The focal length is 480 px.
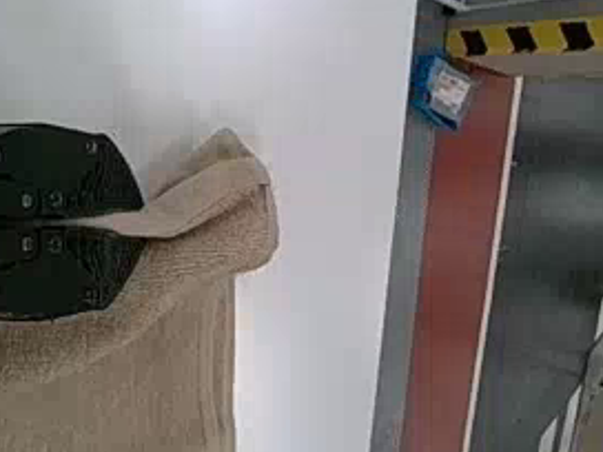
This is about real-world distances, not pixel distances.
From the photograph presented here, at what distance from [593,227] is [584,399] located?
236.2cm

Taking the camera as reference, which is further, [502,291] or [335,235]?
[502,291]

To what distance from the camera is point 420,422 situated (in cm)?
269.2

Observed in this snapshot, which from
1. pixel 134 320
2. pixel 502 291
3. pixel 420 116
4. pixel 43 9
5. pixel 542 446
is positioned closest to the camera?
pixel 43 9

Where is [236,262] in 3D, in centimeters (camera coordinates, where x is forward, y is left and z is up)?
(26.9, 3.6, -2.0)

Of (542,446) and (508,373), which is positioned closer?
(508,373)

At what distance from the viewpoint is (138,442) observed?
261 mm

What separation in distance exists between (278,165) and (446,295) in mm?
2491

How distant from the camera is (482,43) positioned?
1902 millimetres

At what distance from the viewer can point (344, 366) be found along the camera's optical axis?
0.400 metres

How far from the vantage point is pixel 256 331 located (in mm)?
319

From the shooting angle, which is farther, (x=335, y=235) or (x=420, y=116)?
(x=420, y=116)

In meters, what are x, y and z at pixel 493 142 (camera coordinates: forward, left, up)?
(2.636, -1.056, 0.458)

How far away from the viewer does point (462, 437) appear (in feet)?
10.310

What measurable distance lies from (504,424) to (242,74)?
405.7 cm

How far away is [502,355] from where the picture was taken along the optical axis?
3.345m

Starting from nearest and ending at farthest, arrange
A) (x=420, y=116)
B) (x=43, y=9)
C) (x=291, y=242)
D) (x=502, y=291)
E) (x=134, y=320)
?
1. (x=43, y=9)
2. (x=134, y=320)
3. (x=291, y=242)
4. (x=420, y=116)
5. (x=502, y=291)

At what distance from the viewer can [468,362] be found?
299.7 cm

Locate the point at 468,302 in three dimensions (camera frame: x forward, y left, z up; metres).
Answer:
(2.827, -0.984, -0.450)

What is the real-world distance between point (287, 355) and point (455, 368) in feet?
9.230

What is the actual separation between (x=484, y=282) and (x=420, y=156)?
1164 millimetres

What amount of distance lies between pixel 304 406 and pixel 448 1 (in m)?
1.825

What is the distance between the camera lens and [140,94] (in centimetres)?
23.2
